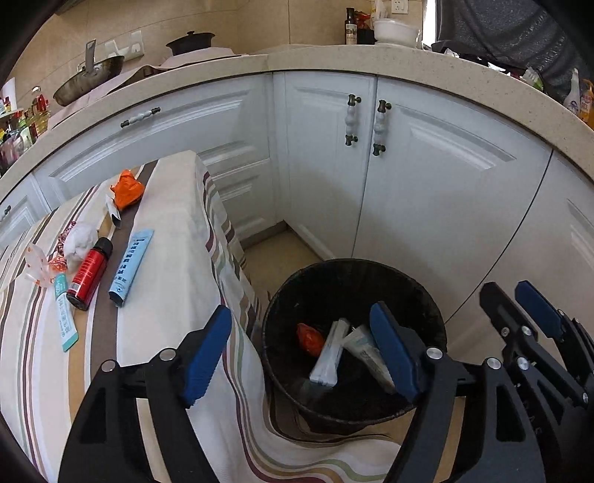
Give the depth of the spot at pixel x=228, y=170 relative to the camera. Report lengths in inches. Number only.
28

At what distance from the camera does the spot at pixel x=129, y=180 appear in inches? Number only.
8

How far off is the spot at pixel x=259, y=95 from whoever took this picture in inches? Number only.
23

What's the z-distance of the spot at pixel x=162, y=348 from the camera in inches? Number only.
4

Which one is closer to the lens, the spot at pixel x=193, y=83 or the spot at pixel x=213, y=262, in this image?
spot at pixel x=213, y=262

